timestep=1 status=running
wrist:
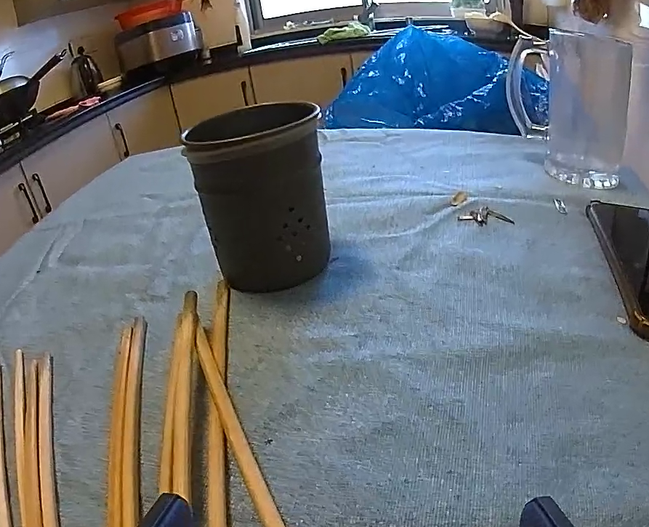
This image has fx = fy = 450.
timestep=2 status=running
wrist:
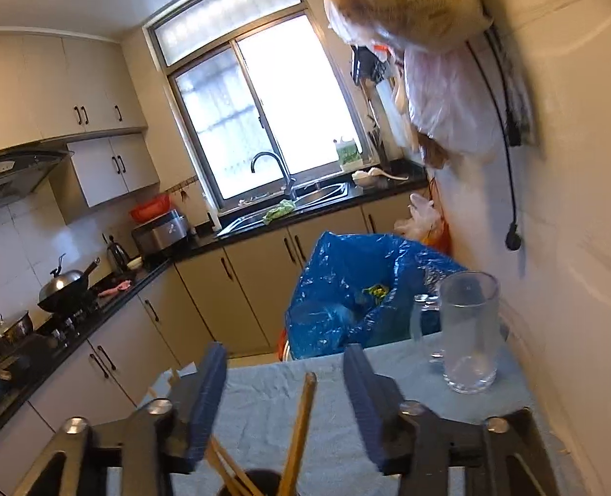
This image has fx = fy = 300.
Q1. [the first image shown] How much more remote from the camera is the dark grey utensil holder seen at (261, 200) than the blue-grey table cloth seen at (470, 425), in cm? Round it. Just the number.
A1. 7

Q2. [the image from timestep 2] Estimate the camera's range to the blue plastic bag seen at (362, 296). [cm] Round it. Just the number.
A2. 76

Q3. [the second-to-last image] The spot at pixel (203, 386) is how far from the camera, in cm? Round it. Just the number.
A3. 21

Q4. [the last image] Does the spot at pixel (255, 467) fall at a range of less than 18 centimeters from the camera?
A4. no

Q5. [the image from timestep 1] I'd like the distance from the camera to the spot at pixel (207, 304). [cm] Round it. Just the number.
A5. 27

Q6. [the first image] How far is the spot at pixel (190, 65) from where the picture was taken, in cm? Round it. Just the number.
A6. 162

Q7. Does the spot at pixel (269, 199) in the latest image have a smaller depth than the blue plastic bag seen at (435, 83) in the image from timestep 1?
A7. no

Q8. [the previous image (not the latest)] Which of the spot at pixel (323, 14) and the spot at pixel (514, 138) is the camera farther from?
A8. spot at pixel (323, 14)

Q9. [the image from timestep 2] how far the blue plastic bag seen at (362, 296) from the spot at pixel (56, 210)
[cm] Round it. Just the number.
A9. 180

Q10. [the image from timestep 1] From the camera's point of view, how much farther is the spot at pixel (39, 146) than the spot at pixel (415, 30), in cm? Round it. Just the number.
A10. 34

